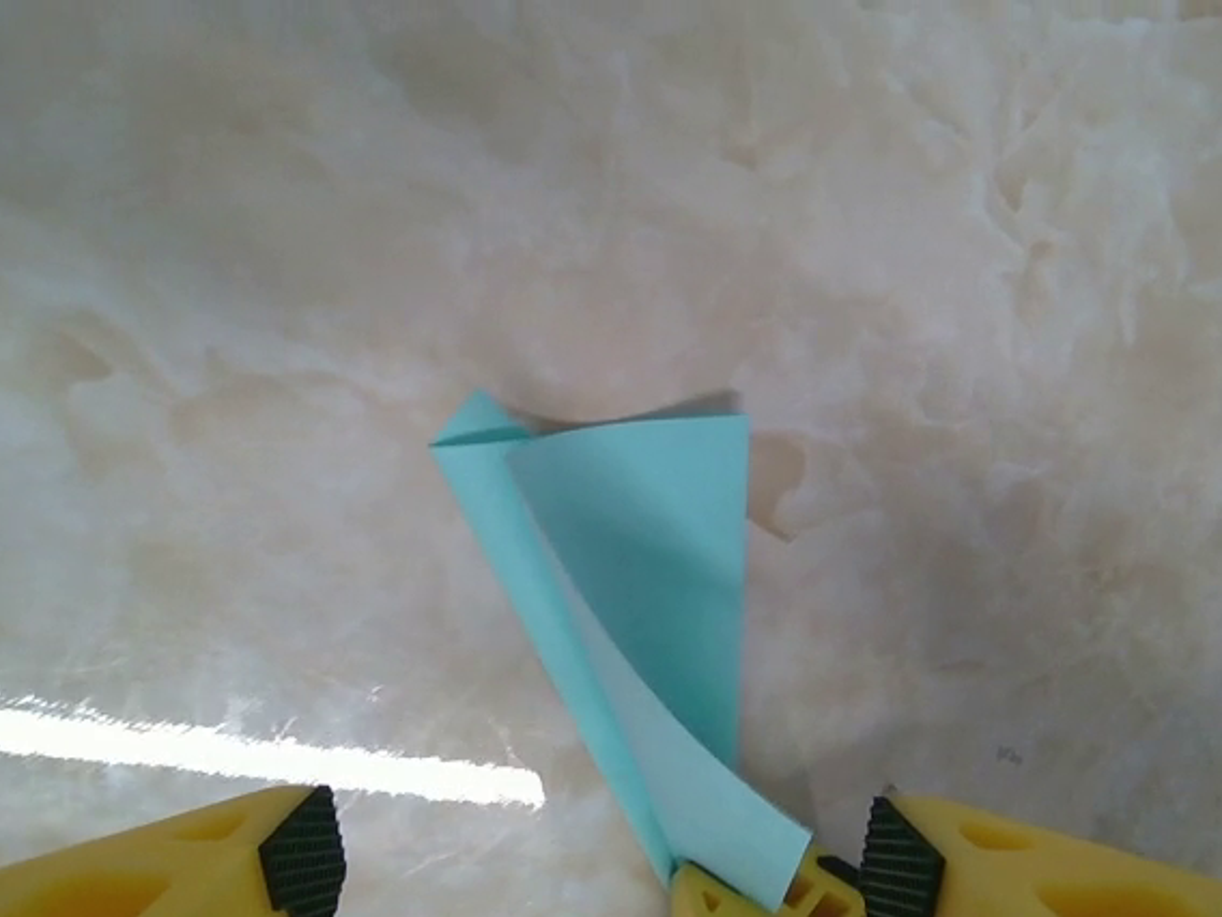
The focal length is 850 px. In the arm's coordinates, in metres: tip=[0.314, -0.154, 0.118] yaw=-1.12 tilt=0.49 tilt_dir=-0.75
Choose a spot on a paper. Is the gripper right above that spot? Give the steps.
Paper: at (607, 526)
Where the gripper would land: (388, 557)
Gap right in the picture: about 0.053 m
Gap up in the picture: about 0.001 m
Picture right, in the arm's axes = (cos(yaw), sin(yaw)) = (cos(-1.12), sin(-1.12)) = (0.436, -0.900)
Picture up, in the arm's axes = (-sin(yaw), cos(yaw)) = (0.900, 0.436)
Move = gap right * picture right + gap up * picture up = 0.053 * (0.436, -0.900) + 0.001 * (0.900, 0.436) = (0.024, -0.047) m
Target = tip + move = (0.314, -0.154) + (0.024, -0.047) = (0.338, -0.201) m
Distance to move = sqrt(0.024^2 + (-0.047)^2) = 0.053 m
Lined up (within 0.02 m)? 0.053 >= 0.02, so no
